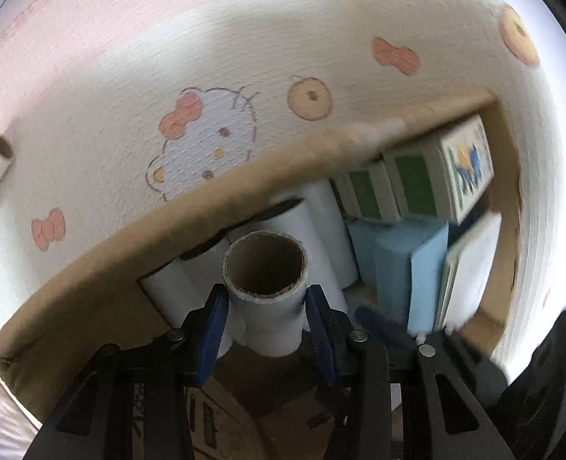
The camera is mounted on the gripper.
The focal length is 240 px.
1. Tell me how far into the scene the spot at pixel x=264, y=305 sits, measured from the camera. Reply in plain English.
Around 4.0 inches.
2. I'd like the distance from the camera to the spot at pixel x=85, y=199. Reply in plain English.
The depth is 6.5 inches.
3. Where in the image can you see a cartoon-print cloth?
x=198, y=93
